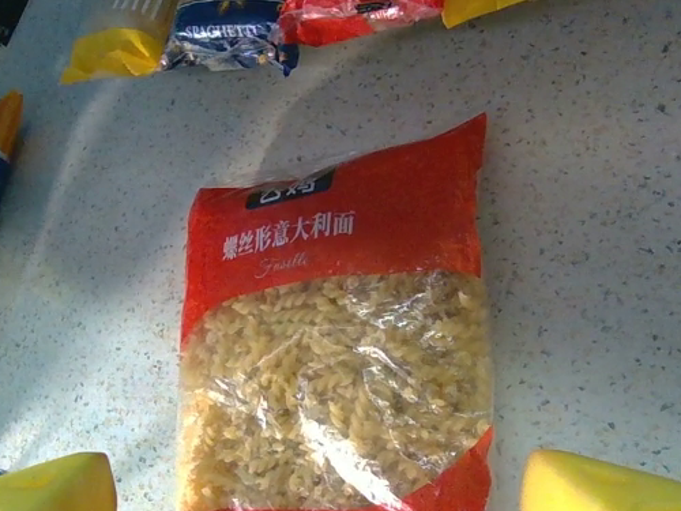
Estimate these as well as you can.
**Distance, the spot at pixel 296,419 to the spot at pixel 556,202? (Unit: meters) Format: JSON**
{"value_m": 0.158}

**Next, the distance between the spot at pixel 226,386 and the spot at pixel 448,120. (Unit: meters) Format: JSON**
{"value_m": 0.183}

**Not the pixel distance, the real one: how far is the spot at pixel 390,209 from the spot at pixel 604,324? (Unit: meters) Format: JSON**
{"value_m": 0.104}

**How far into the scene is the spot at pixel 556,202, counting from the camera? (Unit: meters) Format: JSON**
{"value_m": 0.258}

